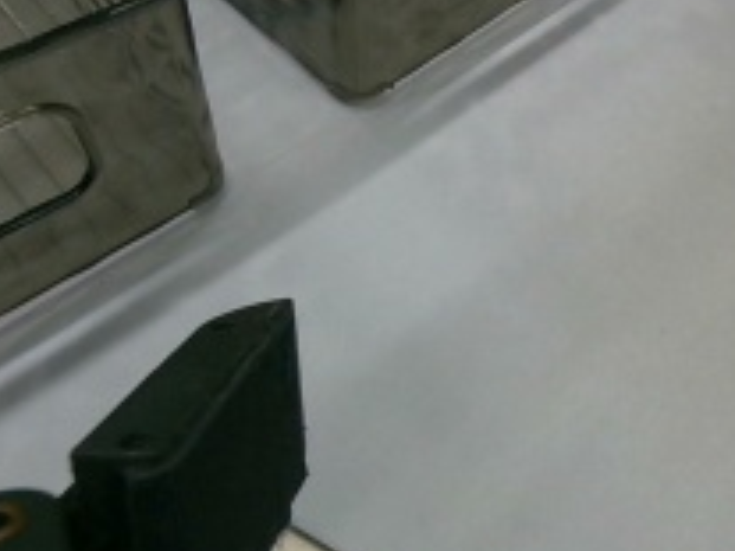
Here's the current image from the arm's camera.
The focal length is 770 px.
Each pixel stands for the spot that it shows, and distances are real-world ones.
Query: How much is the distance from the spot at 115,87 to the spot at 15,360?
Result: 3 inches
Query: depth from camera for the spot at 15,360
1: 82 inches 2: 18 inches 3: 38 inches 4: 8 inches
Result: 4
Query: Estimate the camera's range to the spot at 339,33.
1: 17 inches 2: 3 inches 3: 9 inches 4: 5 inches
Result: 3
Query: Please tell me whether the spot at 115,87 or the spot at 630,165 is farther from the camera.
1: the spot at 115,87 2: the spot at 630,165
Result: 2
